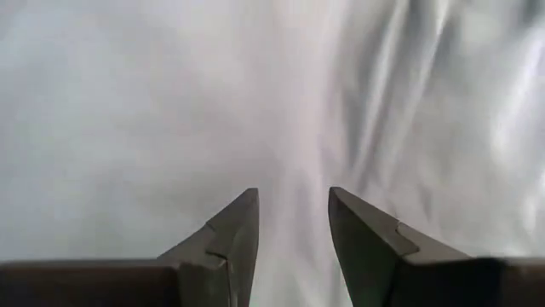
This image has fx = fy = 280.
Input: Estimate the camera's range to the spot at (46, 50). [millimetres]
Output: 129
Input: For this photo, is the spot at (441, 49) or the spot at (37, 85) closer to the camera?
Output: spot at (37, 85)
Input: Next: the spot at (407, 250) or the spot at (167, 201), which is closer to the camera?
Output: spot at (407, 250)
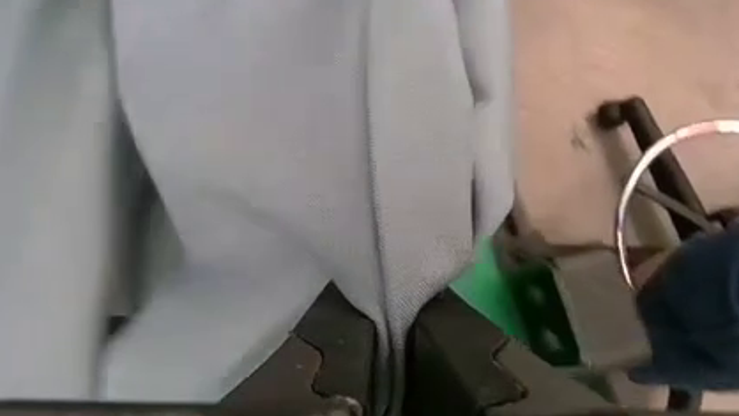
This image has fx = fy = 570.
Input: Estimate the camera's range to the spot at (455, 305). [millimetres]
Output: 86
Input: For this photo, is the spot at (695, 183) or the spot at (439, 385) closer to the camera?
Output: spot at (439, 385)
Input: Next: the spot at (594, 48) or the spot at (566, 390), which is closer to the camera?
Output: spot at (566, 390)
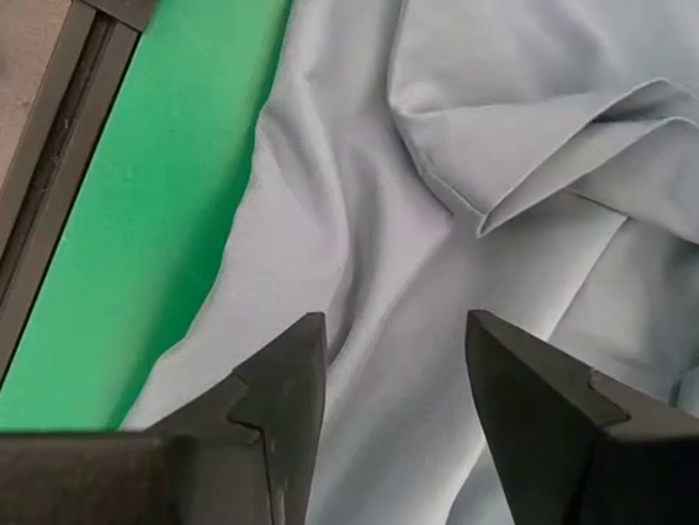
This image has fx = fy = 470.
Input: Estimate the camera's range to the spot at (688, 108). [millimetres]
Output: 195
Input: For this photo, is the spot at (653, 261) or the spot at (344, 197) closer to the camera?
Output: spot at (344, 197)
